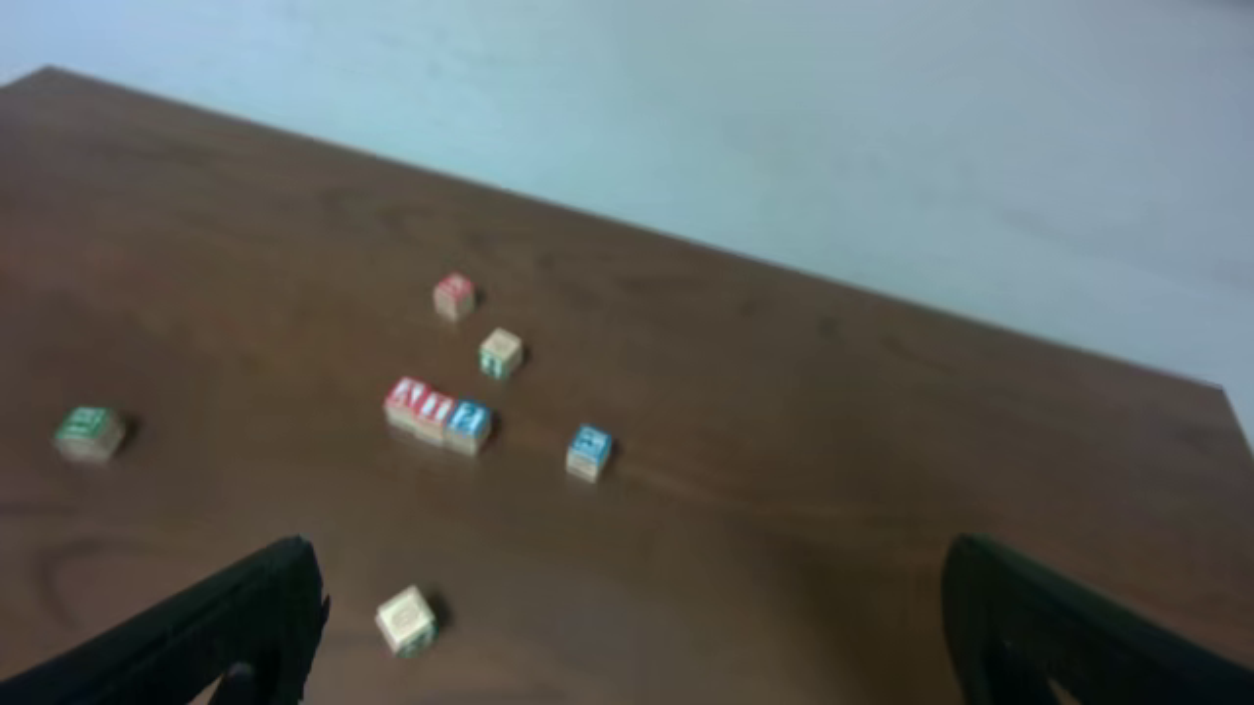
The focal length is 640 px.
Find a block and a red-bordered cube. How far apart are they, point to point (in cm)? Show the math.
Block: pixel (402, 617), depth ≈ 44.7 cm
Red-bordered cube: pixel (455, 290), depth ≈ 65.8 cm
Difference in the image plane ≈ 25.1 cm
Depth difference = 65.8 − 44.7 = 21.1 cm
Straight-line distance = √(difference in the image plane² + depth difference²) = √(25.1² + 21.1²) = 32.8 cm
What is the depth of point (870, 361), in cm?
69.9
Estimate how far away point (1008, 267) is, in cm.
71.9
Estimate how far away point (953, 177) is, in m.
0.672
